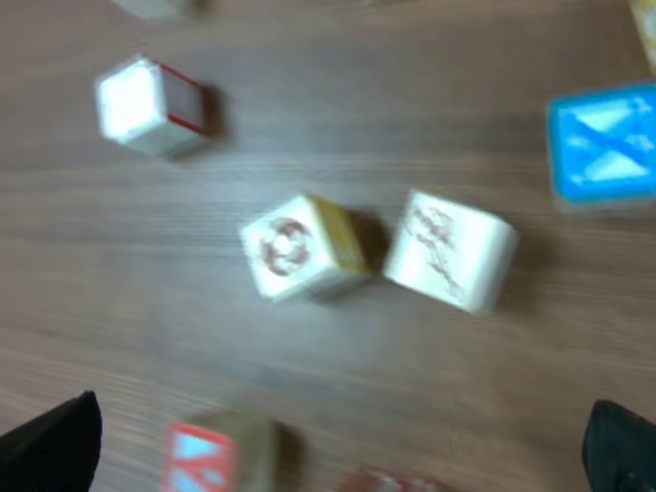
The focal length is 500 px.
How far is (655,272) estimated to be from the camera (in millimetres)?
156

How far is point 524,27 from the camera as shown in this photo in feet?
0.590

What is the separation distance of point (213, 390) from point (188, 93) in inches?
5.40

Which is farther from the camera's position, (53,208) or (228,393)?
(53,208)

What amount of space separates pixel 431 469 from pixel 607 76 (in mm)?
151

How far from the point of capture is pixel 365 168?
203mm

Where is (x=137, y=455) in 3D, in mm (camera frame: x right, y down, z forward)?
(-91, 100, 242)

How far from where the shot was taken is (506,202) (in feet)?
0.583

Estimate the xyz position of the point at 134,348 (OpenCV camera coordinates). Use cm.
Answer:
(-9.5, 5.0, 24.9)

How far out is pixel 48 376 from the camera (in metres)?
0.274

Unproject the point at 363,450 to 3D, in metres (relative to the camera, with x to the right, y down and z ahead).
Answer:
(0.014, 0.079, 0.193)

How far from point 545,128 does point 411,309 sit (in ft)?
0.266

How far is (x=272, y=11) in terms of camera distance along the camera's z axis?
0.230 meters

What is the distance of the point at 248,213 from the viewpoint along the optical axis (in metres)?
0.226

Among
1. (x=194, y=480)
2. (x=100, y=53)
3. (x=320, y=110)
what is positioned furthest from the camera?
(x=100, y=53)

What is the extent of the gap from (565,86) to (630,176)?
0.172 ft

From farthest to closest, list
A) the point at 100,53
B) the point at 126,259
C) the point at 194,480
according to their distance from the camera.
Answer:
the point at 100,53
the point at 126,259
the point at 194,480

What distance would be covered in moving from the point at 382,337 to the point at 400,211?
0.161 ft

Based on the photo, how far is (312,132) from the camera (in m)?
0.215

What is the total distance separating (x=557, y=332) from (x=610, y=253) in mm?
31

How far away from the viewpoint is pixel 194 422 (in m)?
0.199

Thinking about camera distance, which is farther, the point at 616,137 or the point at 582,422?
the point at 582,422

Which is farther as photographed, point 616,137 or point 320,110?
point 320,110
